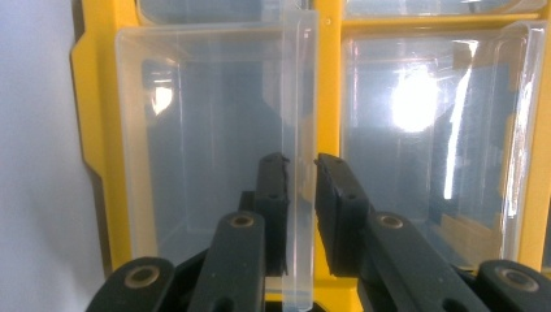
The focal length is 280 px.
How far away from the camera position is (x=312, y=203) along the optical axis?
0.09m

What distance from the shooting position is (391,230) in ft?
0.21

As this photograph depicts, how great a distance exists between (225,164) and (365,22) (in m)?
0.09

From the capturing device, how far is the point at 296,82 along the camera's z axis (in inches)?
3.47

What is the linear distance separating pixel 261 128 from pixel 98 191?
0.312 feet

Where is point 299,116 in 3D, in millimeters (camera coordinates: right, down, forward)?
(8, -12, 89)

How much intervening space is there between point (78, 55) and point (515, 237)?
0.21 meters

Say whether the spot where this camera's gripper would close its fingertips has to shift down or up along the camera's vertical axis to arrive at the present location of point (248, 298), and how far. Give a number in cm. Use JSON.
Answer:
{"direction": "down", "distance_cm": 1.8}

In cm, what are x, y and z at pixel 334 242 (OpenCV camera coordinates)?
(1.5, 2.2, 7.1)

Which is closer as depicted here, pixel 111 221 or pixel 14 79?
pixel 14 79

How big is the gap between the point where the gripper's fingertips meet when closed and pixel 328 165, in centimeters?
3.1

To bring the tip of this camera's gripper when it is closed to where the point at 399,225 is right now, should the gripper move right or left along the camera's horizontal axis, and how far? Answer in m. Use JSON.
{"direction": "right", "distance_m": 0.021}

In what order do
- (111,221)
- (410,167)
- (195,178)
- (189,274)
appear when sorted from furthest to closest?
(410,167) > (111,221) > (195,178) > (189,274)

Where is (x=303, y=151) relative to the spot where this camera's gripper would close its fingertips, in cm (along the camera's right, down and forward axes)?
(0.0, -0.8, -2.3)

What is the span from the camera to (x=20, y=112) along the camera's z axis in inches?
3.98

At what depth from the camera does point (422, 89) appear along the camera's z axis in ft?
0.54

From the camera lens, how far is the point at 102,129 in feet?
0.41

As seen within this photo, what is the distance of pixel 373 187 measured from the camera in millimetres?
183

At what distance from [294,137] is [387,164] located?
10.5 centimetres

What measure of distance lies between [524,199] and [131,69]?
0.571 ft

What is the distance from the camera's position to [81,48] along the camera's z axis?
121 millimetres

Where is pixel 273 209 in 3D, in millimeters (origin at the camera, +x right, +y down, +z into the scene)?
(0, 13, 70)

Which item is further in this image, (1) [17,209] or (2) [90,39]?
(2) [90,39]

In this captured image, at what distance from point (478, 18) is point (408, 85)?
48 millimetres

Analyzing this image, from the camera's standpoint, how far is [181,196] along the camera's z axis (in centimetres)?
11.5

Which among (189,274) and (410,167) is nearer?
(189,274)

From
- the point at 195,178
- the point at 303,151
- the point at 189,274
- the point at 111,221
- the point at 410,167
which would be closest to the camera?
the point at 189,274
